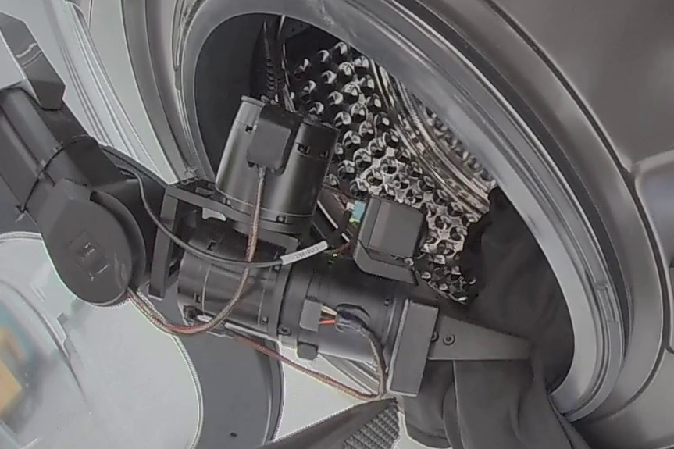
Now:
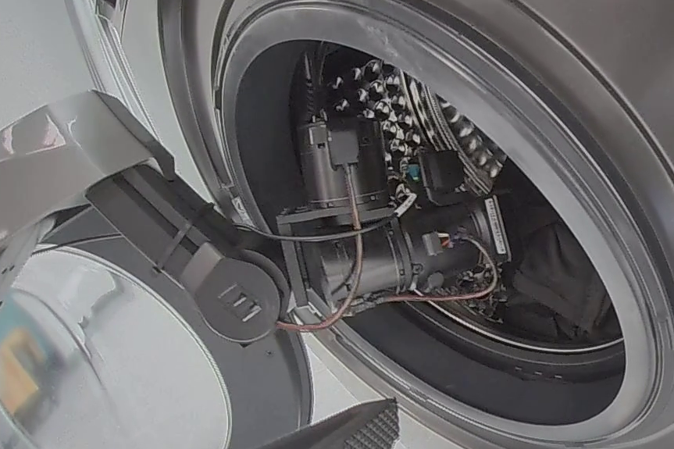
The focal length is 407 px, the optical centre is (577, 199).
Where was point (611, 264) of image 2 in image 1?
[548, 230]
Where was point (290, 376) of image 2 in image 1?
[261, 370]
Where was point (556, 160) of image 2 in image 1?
[487, 123]
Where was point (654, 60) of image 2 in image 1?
[574, 15]
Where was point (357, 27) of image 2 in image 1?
out of view
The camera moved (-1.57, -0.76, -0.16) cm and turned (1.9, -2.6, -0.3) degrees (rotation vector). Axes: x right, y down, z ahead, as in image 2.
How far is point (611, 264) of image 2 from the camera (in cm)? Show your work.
Match in image 1: (548, 230)
Lens distortion: small
With the camera's turn undone = (548, 230) rotated by (-1.9, 2.6, 0.3) degrees = (566, 243)
Disparity in x = 566 - 611 = -45 px
Pixels from centre = 566 - 577 = -11 px
Depth = (focal length * move right - pixels from centre * move ahead) / disparity = (407 * (-1.57) - (-11) * (-0.16)) / (-45) = (-638.99 - 1.76) / (-45) = -640.75 / (-45) = 14.2 cm
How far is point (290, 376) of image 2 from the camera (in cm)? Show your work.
Match in image 1: (261, 370)
Lens distortion: too large to triangulate
Depth by eye ≈ 31.9 cm
